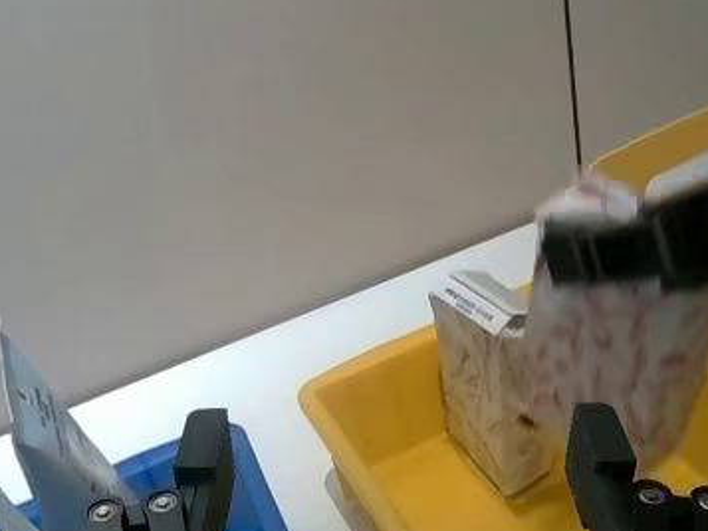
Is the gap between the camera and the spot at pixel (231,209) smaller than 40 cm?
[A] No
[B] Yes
A
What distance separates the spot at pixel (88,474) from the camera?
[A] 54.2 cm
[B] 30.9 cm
B
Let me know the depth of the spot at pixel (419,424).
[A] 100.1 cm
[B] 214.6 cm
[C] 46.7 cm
C
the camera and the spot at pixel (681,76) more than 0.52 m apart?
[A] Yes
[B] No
A
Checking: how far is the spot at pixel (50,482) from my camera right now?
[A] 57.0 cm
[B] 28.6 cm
B
